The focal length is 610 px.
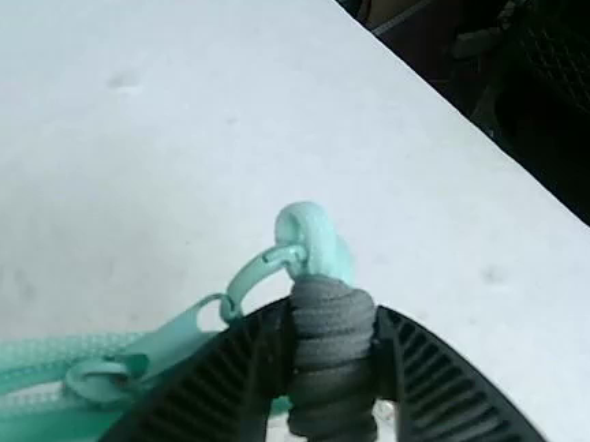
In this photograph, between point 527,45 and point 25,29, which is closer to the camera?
point 25,29

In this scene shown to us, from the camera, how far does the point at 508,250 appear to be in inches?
15.11

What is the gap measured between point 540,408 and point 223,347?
10.79 inches

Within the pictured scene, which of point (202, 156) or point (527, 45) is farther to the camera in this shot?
point (527, 45)

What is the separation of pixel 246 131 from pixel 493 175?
0.170 meters

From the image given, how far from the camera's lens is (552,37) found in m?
0.629

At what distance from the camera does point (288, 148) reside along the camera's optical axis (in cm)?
39.1

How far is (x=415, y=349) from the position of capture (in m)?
0.119

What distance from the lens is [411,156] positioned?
1.336 ft

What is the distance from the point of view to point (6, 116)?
1.181ft

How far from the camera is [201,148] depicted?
0.378 m

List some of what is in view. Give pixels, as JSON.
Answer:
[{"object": "grey cord", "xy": [329, 403]}]

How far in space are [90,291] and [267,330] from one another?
220 mm

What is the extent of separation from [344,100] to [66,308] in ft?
0.718

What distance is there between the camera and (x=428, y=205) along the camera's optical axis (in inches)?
15.32

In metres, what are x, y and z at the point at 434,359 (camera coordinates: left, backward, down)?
(-0.026, -0.114, 0.026)

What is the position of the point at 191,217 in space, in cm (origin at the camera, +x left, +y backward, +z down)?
(5.7, -35.3, -0.2)
